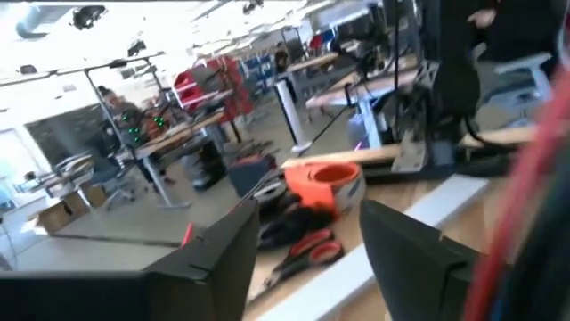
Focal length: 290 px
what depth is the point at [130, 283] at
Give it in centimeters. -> About 3.4 cm from the camera.
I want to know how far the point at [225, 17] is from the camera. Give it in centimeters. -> It's about 464.5 cm away.
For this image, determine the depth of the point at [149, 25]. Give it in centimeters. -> Somewhere near 433.6 cm.
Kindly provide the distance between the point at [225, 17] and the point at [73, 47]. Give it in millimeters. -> Best guess: 2216 mm.
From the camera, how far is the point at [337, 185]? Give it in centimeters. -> Estimated at 45.7 cm.
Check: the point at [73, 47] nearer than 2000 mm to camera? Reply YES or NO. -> NO
